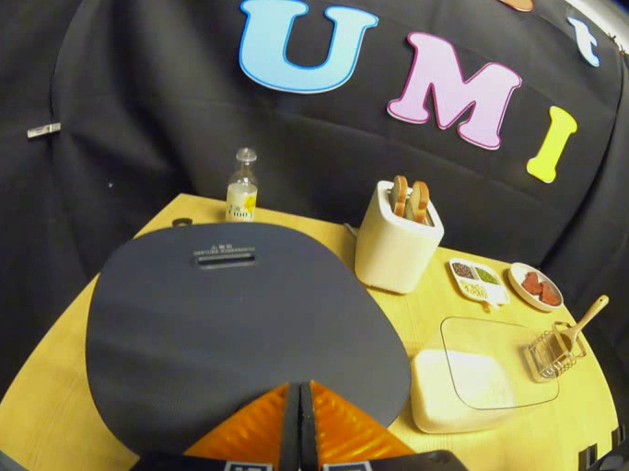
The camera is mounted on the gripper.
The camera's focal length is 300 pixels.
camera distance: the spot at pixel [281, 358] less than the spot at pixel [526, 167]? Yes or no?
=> Yes
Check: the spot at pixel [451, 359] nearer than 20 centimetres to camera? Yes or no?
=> No
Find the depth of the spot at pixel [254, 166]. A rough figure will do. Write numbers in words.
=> Seventy-one centimetres
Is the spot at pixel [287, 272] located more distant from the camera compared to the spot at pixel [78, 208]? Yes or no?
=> No
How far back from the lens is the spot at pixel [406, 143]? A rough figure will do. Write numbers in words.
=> Sixty-nine centimetres
